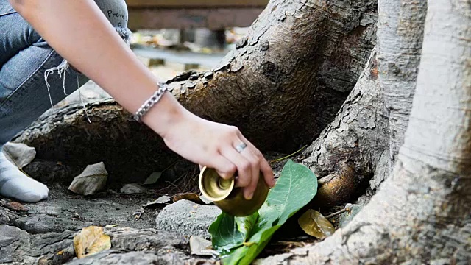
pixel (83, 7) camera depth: 115 cm.
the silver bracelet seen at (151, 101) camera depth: 115 cm.
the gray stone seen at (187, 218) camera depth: 144 cm.
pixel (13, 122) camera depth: 169 cm.
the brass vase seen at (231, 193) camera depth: 117 cm.
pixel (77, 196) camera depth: 178 cm.
